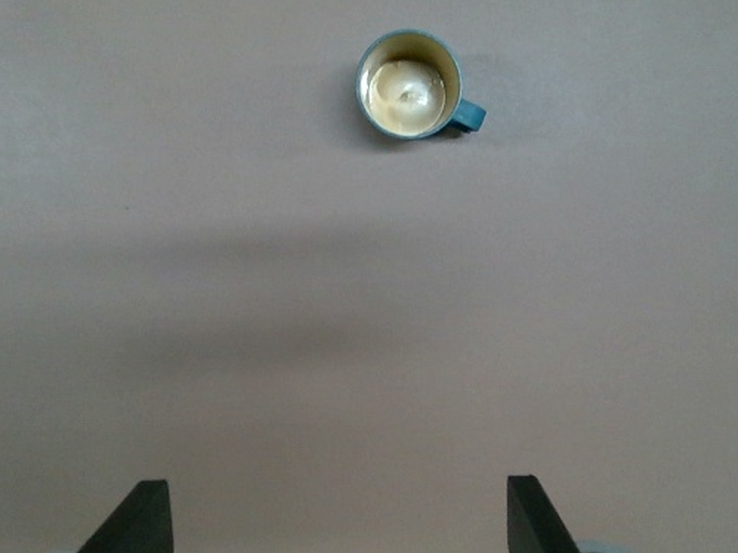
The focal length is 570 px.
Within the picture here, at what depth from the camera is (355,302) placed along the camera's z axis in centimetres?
57.3

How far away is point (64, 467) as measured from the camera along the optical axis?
0.627 m

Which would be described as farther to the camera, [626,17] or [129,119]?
[129,119]

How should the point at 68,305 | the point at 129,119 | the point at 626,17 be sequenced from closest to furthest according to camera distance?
the point at 626,17 → the point at 129,119 → the point at 68,305

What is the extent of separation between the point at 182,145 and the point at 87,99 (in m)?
0.100

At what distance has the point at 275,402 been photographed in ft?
1.964

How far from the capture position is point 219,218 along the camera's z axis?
566mm

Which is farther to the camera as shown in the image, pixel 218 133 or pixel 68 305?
pixel 68 305

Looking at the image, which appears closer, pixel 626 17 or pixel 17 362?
pixel 626 17

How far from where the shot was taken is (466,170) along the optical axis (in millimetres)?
543

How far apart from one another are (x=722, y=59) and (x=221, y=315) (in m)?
0.532

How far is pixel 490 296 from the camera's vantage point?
564mm

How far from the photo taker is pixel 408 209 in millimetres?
553

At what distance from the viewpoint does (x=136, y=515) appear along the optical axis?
0.427ft

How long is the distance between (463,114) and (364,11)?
0.155 m

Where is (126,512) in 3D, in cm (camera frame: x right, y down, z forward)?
(-5.6, 5.4, 13.1)

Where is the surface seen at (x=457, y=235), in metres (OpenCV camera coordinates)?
(0.086, -0.039, 0.555)

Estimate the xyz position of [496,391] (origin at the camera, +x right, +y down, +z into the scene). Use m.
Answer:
(0.130, 0.117, 0.582)

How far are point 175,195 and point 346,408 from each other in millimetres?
275

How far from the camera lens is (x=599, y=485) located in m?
0.595

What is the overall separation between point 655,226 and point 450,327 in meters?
0.220

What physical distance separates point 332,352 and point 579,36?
38.0 centimetres

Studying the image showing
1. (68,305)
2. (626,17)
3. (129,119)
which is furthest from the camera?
(68,305)
